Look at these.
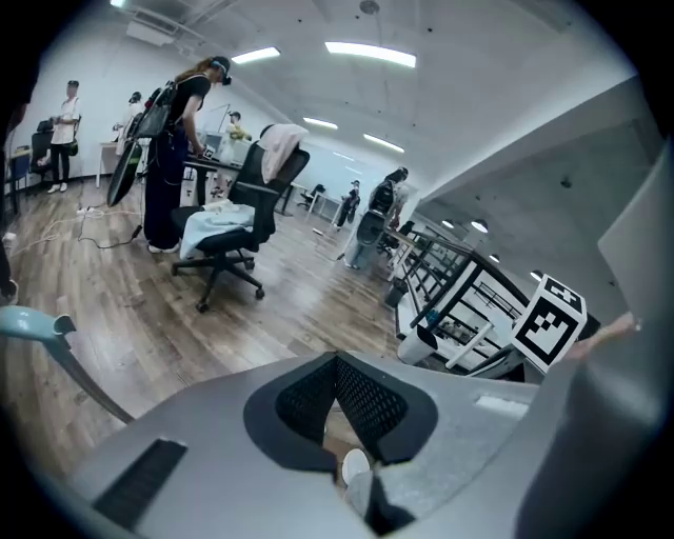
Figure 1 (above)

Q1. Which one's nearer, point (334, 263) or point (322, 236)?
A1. Looks like point (334, 263).

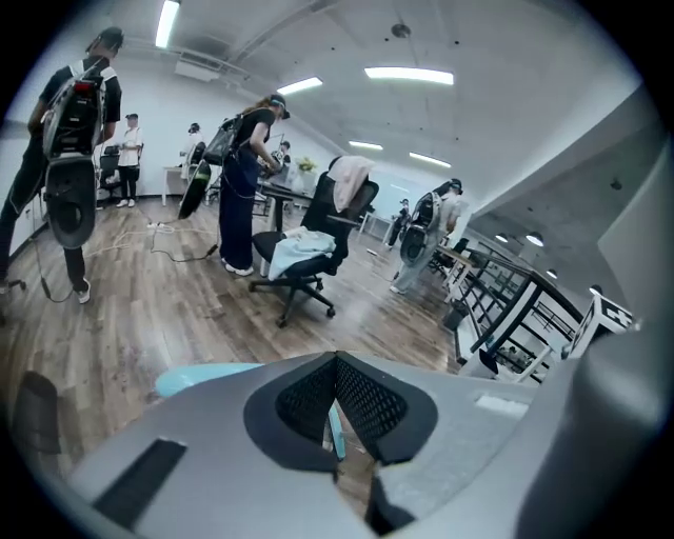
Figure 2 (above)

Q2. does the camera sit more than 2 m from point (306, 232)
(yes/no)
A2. no

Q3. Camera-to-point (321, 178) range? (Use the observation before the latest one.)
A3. Roughly 5.3 m from the viewpoint.

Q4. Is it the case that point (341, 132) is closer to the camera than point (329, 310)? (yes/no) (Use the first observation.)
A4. no

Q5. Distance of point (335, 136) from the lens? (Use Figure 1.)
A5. The depth is 4.6 m.

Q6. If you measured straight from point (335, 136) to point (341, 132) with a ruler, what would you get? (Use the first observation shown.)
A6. roughly 0.3 m

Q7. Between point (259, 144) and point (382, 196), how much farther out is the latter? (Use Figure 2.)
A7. by 4.4 m

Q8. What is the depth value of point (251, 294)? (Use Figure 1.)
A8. 1.1 m, roughly.

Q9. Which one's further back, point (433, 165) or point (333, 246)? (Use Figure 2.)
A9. That would be point (433, 165).

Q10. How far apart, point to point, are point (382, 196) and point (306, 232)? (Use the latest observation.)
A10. approx 5.3 m

